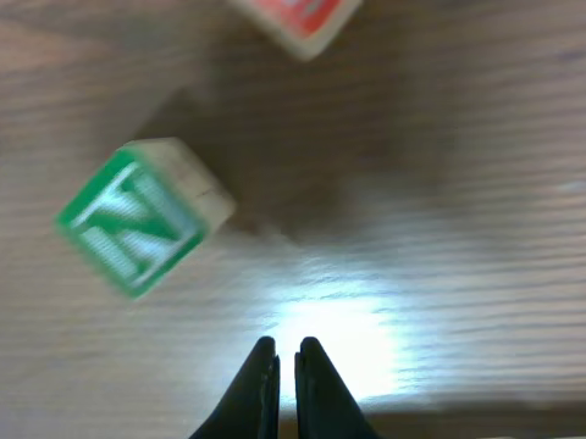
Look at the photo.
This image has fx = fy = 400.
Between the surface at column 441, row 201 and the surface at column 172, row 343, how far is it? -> I'd say 9.9 cm.
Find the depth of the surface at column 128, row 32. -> It's 11.1 cm away.
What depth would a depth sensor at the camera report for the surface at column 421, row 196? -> About 11.8 cm.
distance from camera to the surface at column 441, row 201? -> Its depth is about 11.8 cm.
